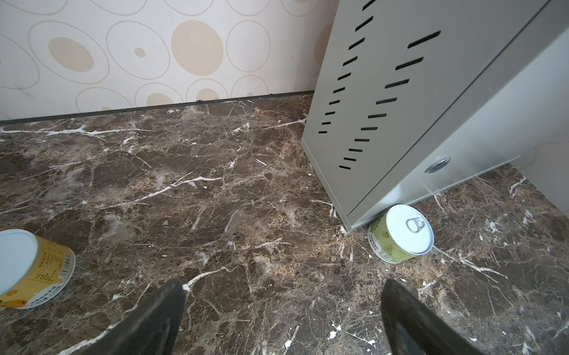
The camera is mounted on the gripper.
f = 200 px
How big is the depth gap between the point at [177, 106] and the point at [336, 31], in centimetres? 20.5
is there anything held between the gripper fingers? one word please no
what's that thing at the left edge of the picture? it's a yellow can with a pale lid, partly cut off by the edge.
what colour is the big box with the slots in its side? light grey
please estimate depth for the green tin at [400, 234]
[centimetres] 30.4
